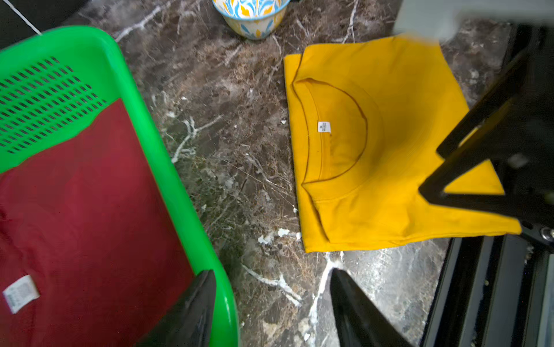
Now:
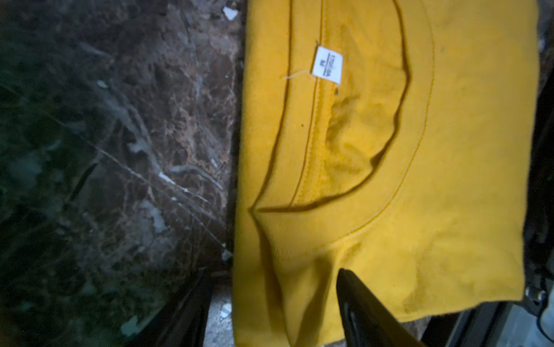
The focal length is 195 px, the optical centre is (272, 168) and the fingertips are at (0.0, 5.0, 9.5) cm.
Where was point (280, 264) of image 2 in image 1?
[316, 204]
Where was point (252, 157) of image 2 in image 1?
[299, 166]
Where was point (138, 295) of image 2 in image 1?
[263, 226]
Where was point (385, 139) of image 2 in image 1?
[361, 148]
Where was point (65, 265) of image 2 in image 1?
[240, 213]
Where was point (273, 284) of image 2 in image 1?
[316, 214]
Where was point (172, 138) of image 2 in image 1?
[269, 167]
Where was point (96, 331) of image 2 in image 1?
[250, 239]
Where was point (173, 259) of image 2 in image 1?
[274, 212]
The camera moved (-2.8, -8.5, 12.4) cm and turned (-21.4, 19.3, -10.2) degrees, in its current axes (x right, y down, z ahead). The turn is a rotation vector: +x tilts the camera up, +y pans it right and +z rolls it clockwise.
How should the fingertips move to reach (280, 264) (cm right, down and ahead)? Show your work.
Match in image 1: (316, 204)
Lens distortion: small
Corrected for the turn = (316, 204) rotated by (21.4, -19.3, 10.2) degrees = (249, 131)
Parallax in y = 131 − 264 = -133 px
Pixels from centre = 131 − 168 = -37 px
Depth = (focal length × move down − pixels from centre × move ahead) / parallax = (195 × (-8.5) − (-37) × 12.4) / (-133) = (-1657.5 − (-458.8)) / (-133) = -1198.7 / (-133) = 9.0 cm
Right of the camera ≈ 0.3 cm
Down from the camera ≈ 4.2 cm
Offset = (right, down, depth) − fingertips = (0.3, 4.2, 9.0) − (0.0, 5.0, 9.5) = (0.3, -0.8, -0.5) cm
Would closing now pinch that exact spot? yes
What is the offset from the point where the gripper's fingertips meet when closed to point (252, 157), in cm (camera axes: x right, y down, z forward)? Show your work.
Match in image 1: (299, 166)
Lens distortion: small
Corrected for the turn = (299, 166) rotated by (21.4, -19.3, 10.2) degrees = (239, 88)
Parallax in y = 88 − 157 = -69 px
Pixels from centre = 88 − 168 = -80 px
Depth = (focal length × move down − pixels from centre × move ahead) / parallax = (195 × (-8.5) − (-80) × 12.4) / (-69) = (-1657.5 − (-992)) / (-69) = -665.5 / (-69) = 9.6 cm
Right of the camera = (x − centre x) × depth / focal length = (252 − 272) × 9.6 / 195 = -1.0 cm
Down from the camera = (y − centre y) × depth / focal length = (157 − 168) × 9.6 / 195 = -0.5 cm
Offset = (right, down, depth) − fingertips = (-1.0, -0.5, 9.6) − (0.0, 5.0, 9.5) = (-1.0, -5.5, 0.1) cm
Would closing now pinch that exact spot? no
